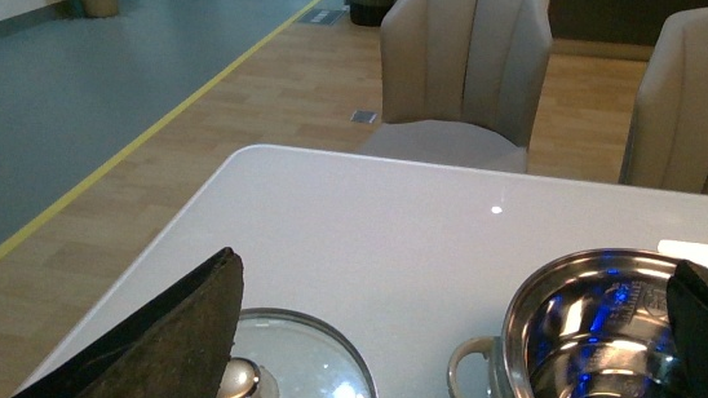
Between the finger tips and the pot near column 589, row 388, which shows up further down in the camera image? the pot near column 589, row 388
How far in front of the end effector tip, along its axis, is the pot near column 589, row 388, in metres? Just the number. 0.196
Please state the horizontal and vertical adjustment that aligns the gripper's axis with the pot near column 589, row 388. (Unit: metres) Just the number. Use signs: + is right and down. [0.144, 0.305]
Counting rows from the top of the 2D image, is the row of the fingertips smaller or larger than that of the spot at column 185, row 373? smaller
